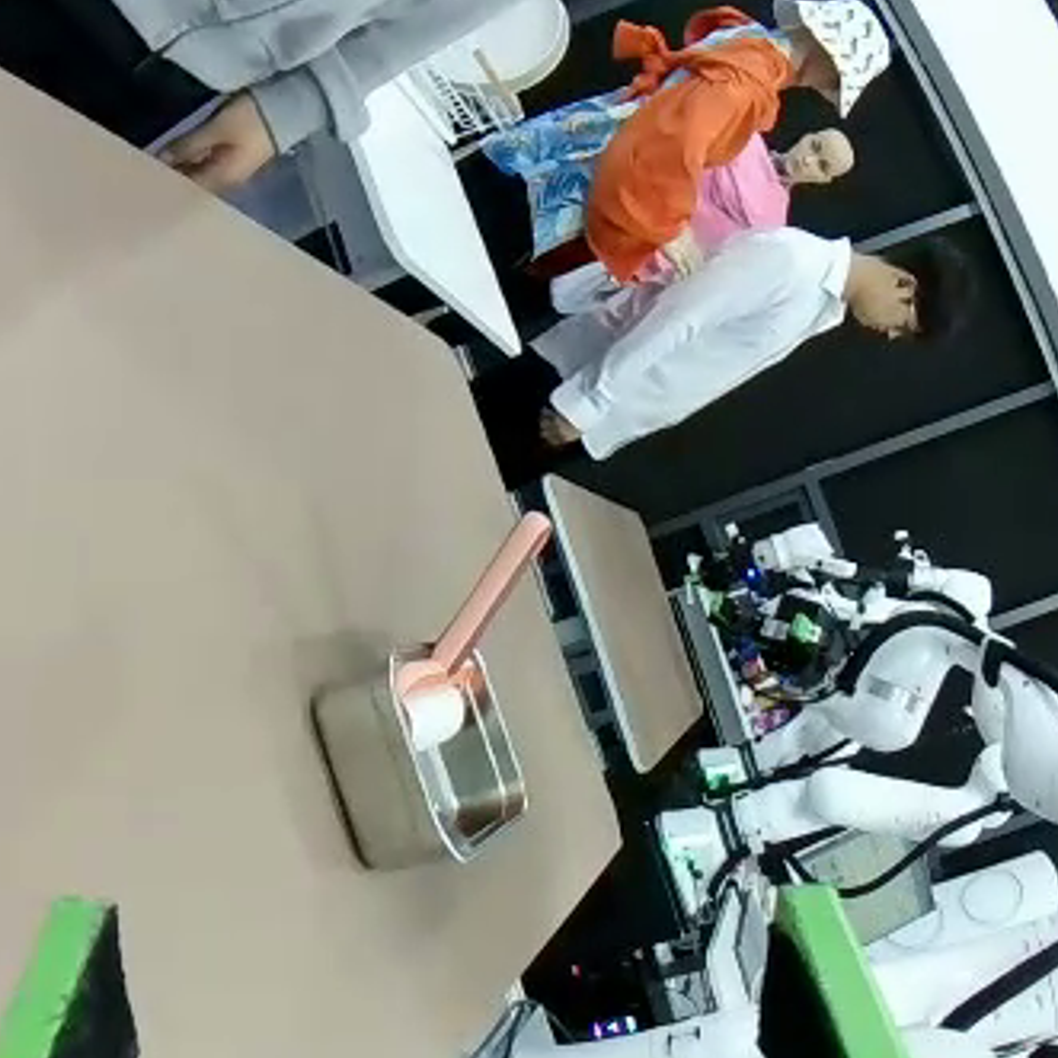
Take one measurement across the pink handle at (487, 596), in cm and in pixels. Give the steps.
Real size ≈ 10.7 cm
Endpoints: (439, 667), (542, 517)
Apparent size = √((542 − 439)² + (667 − 517)²) = 182 px
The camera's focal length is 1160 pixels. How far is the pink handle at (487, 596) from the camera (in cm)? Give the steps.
Distance = focal length × real size / apparent size = 1160 × 10.7 / 182 = 68.2 cm
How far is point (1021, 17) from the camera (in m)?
3.93
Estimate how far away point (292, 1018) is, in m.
0.51
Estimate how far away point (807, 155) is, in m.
2.71
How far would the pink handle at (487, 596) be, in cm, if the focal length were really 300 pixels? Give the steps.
Distance = focal length × real size / apparent size = 300 × 10.7 / 182 = 17.6 cm
